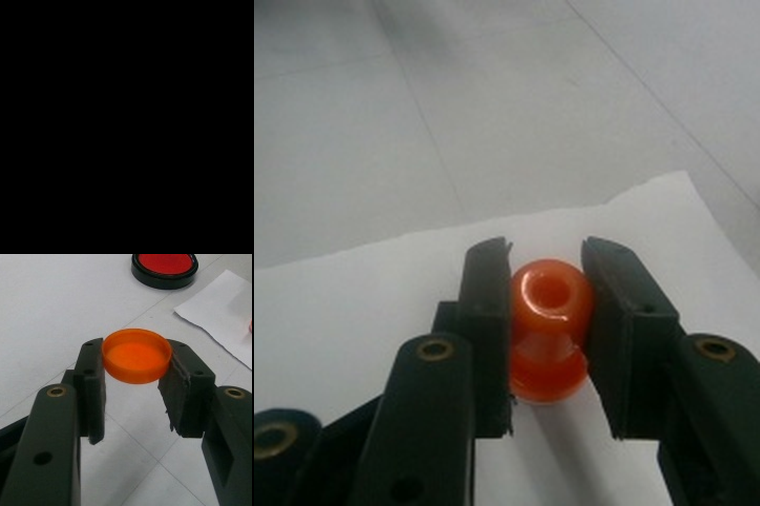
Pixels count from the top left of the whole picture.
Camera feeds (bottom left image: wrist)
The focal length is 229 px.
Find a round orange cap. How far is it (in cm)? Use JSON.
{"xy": [136, 352], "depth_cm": 10.3}
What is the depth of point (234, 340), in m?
0.193
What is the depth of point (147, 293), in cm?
22.4
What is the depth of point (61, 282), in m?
0.228
